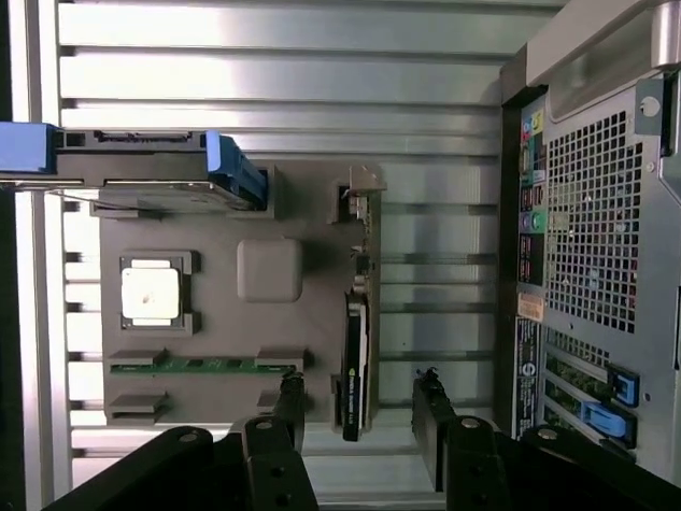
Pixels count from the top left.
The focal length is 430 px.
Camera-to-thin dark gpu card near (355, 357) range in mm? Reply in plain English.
259 mm or so.
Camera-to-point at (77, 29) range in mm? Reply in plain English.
The camera is 328 mm from the point at (77, 29).
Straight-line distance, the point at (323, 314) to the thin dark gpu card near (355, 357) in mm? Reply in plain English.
80 mm or so.
